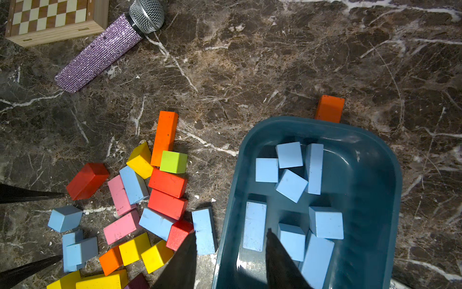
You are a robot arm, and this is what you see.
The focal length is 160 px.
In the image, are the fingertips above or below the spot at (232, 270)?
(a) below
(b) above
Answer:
(b)
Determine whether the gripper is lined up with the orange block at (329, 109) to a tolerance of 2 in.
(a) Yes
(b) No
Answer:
(b)
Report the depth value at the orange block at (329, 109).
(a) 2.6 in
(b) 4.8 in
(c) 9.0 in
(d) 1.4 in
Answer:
(c)
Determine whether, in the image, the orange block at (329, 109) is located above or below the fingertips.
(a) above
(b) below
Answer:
(a)
